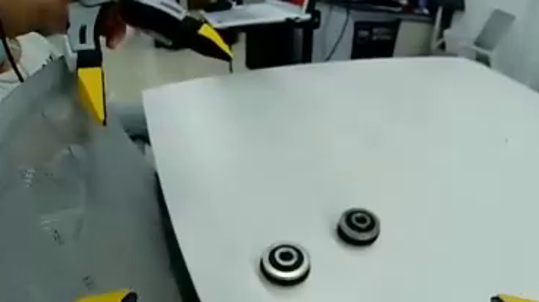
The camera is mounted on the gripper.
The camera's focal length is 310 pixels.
(1) Judging by the image, how wide do you think the dark round wheel at (287, 263) is?
1) 1.3 cm 2) 2.4 cm 3) 4.2 cm 4) 7.5 cm
Solution: 3
(2) Estimate the camera's range to the dark round wheel at (287, 263).
1) 25.2 cm 2) 45.7 cm
Solution: 1
